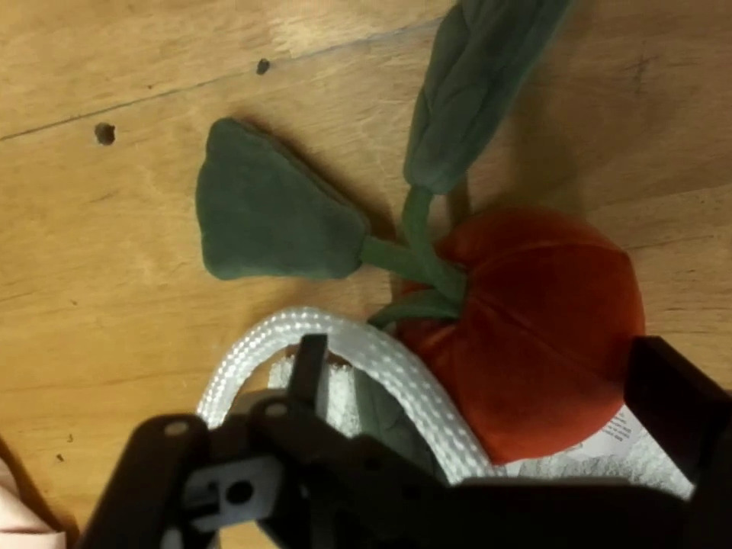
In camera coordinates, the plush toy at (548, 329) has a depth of 6.2in.
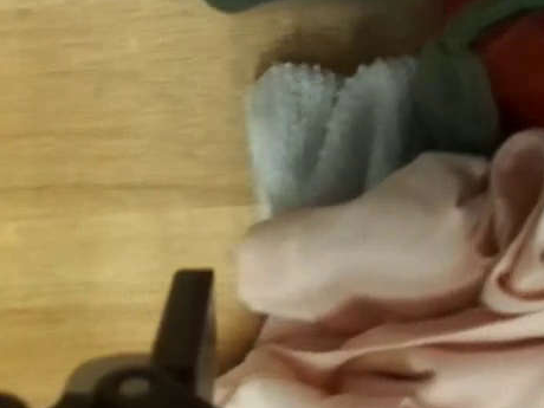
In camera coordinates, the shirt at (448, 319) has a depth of 9.2in.
